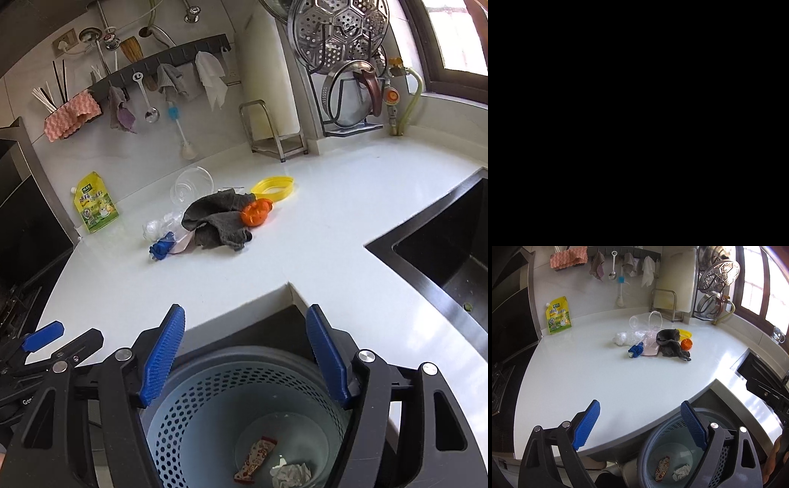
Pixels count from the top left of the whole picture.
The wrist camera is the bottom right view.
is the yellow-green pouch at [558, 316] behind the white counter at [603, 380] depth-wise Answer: yes
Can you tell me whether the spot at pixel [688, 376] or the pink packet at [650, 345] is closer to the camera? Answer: the spot at pixel [688, 376]
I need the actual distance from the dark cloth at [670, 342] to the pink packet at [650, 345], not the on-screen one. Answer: 2.0 inches
